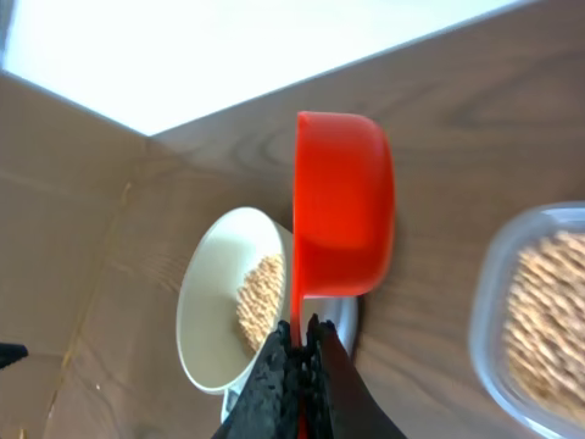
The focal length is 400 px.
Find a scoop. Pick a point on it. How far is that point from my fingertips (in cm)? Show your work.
Where the fingertips would meet: at (290, 362), depth ≈ 9.5 cm
Scoop: at (345, 178), depth ≈ 9.7 cm
Forward = object depth − fingertip depth = 9.7 − 9.5 = 0.2 cm
Right of the fingertips ≈ 1.3 cm
Down from the fingertips ≈ -4.4 cm
Distance = √(forward² + right² + down²) = √(0.2² + 1.3² + (-4.4)²) = 4.6 cm
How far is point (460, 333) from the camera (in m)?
0.297
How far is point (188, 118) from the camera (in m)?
0.855
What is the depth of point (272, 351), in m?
0.086
